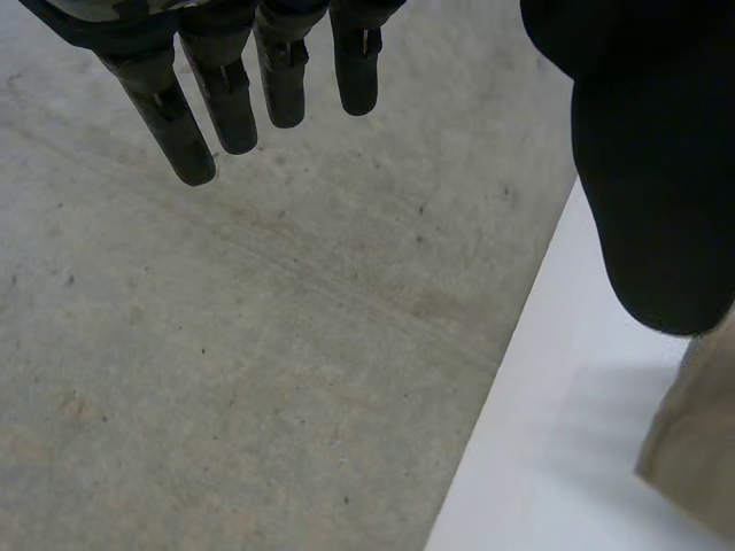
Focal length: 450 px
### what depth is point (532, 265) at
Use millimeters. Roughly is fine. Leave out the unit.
571

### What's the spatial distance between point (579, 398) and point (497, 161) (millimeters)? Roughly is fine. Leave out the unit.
358

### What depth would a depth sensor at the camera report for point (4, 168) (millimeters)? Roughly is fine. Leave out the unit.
524

